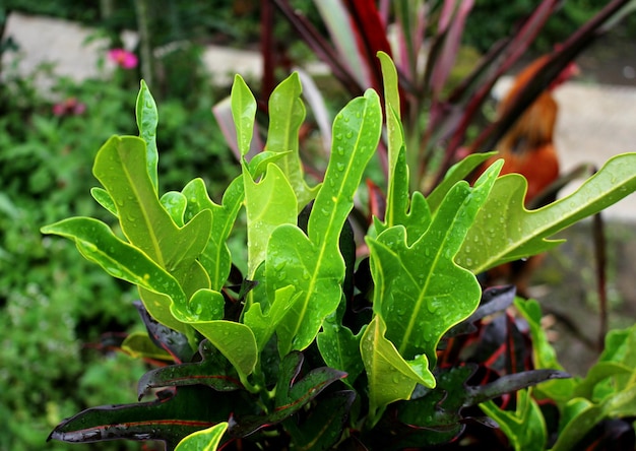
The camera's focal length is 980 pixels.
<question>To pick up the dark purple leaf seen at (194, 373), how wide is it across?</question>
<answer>2.4cm.</answer>
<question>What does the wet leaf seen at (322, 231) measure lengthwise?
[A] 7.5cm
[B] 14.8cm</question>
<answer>B</answer>
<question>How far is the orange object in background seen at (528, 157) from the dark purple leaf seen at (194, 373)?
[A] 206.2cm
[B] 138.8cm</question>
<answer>B</answer>
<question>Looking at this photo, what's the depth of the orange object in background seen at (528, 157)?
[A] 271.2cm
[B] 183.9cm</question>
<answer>B</answer>
